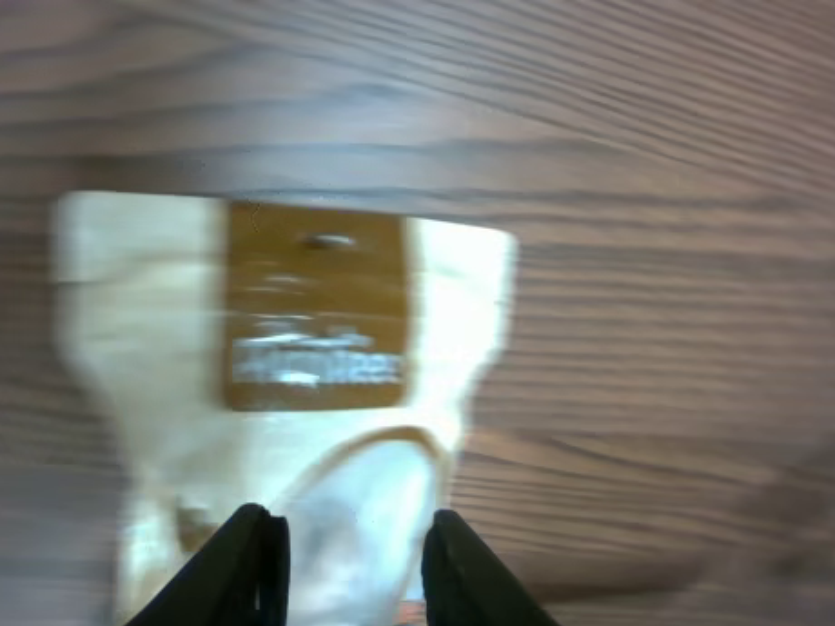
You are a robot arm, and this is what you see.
> How far is the crinkled tan pouch at (282, 332) from the end of the gripper fingers? Roughly is fine.
The fingertips are 10cm from the crinkled tan pouch at (282, 332).
